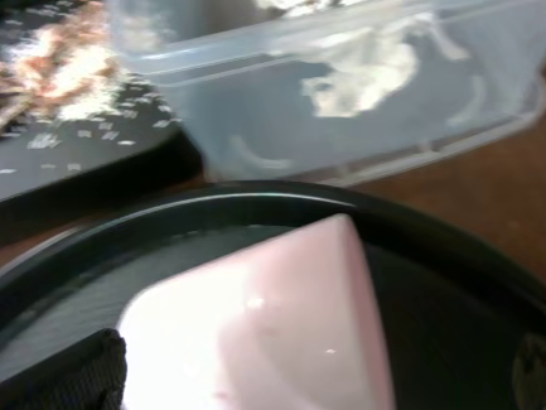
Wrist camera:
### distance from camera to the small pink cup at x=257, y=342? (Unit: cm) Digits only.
13.3

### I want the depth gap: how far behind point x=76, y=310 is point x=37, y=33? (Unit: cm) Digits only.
13.0

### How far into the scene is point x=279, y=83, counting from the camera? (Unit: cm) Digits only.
15.6

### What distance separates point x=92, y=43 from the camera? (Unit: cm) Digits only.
31.6

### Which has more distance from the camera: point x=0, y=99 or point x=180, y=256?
point x=0, y=99

